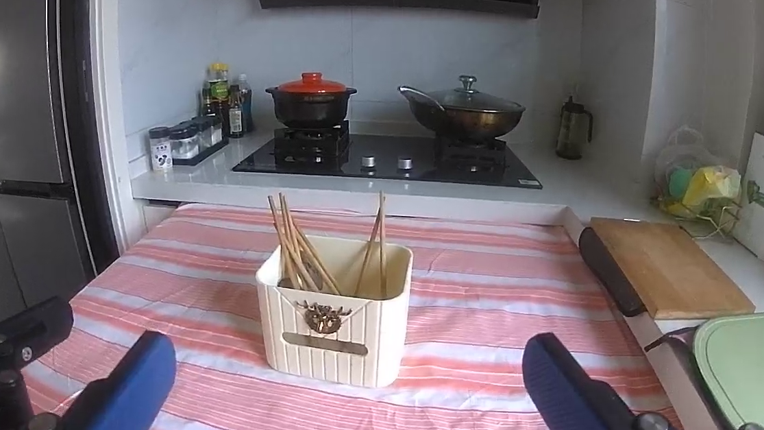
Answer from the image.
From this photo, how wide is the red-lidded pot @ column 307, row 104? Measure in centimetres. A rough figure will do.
21
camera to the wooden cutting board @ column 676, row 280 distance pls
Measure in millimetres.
484
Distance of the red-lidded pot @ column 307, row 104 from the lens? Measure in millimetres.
1068
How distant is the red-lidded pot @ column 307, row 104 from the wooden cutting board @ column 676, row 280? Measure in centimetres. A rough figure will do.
92
